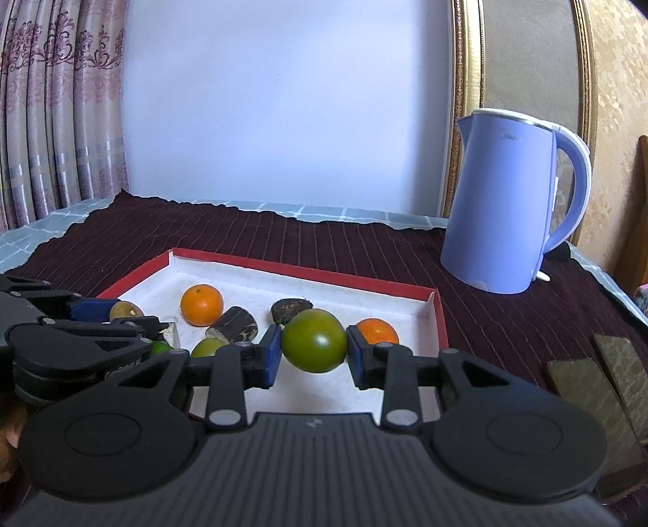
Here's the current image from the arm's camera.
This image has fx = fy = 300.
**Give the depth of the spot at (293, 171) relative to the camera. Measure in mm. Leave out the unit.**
890

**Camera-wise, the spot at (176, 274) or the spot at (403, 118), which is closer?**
spot at (176, 274)

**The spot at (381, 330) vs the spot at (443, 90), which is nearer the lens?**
spot at (381, 330)

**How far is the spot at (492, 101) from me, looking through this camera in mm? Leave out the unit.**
554

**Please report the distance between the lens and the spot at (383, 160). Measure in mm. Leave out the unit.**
797

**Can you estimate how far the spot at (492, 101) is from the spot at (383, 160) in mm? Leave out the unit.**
349

